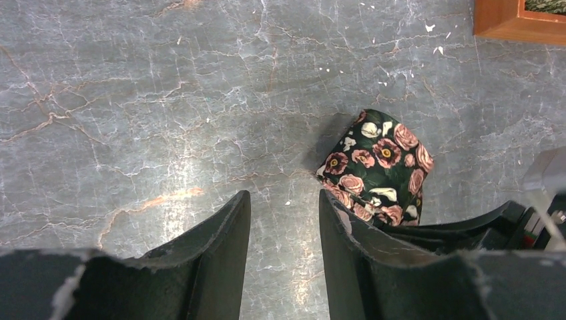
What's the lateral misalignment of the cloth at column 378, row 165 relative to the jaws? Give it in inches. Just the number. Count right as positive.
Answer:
+3.0
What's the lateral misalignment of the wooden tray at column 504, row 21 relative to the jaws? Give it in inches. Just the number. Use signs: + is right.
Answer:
+8.1
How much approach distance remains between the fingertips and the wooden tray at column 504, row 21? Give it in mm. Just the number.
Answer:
189
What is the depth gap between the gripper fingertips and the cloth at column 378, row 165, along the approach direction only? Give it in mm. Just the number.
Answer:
64
